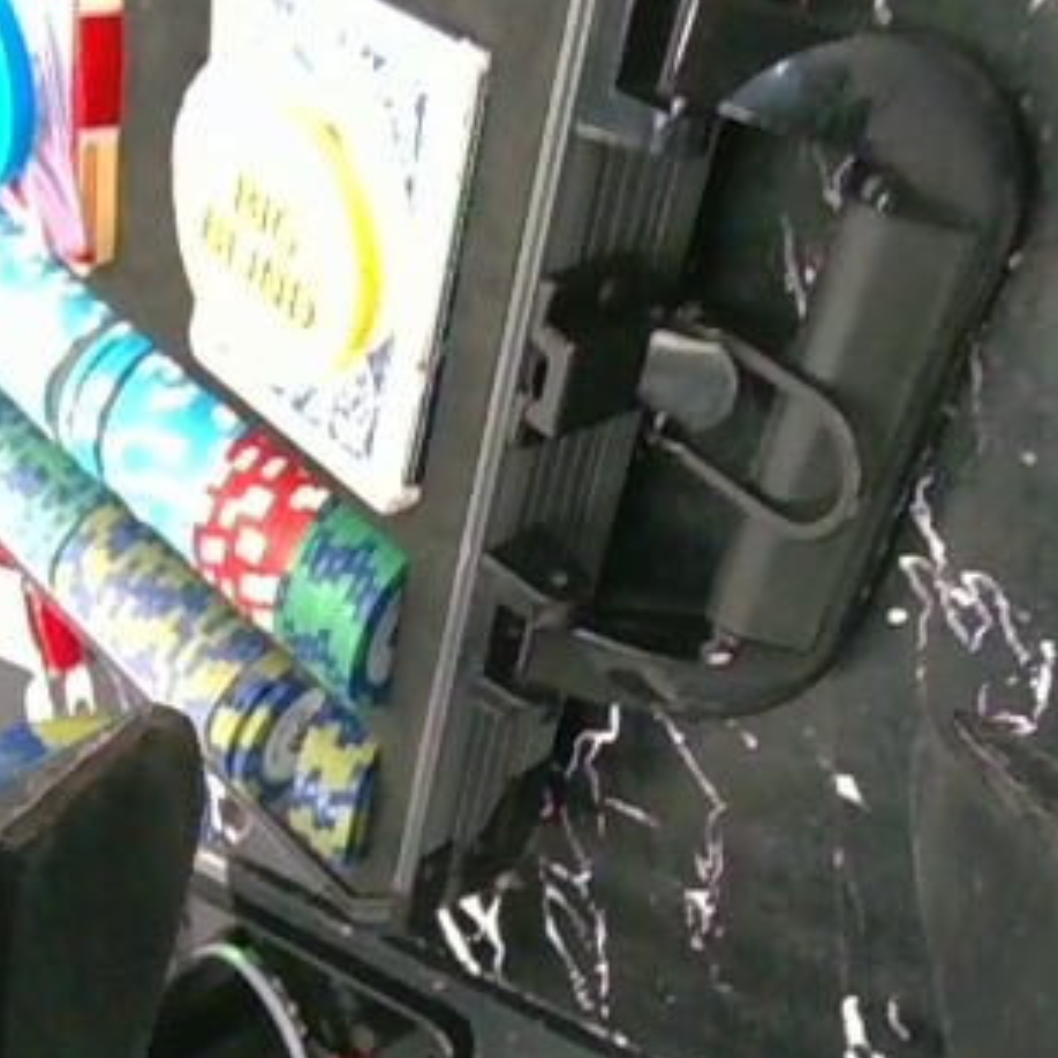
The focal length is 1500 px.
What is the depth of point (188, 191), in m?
0.27
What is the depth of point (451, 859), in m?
0.34
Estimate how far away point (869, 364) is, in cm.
24.7
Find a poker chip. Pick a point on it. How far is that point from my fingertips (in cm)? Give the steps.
Where the fingertips would meet: at (546, 743), depth ~ 14.9 cm
Poker chip: at (344, 592), depth ~ 29.9 cm
Forward = object depth - fingertip depth = 29.9 - 14.9 = 15.0 cm
Right of the fingertips ~ -4.8 cm
Down from the fingertips ~ -1.2 cm
Straight-line distance = sqrt(forward**2 + right**2 + down**2) = sqrt(15.0**2 + (-4.8)**2 + (-1.2)**2) = 15.8 cm
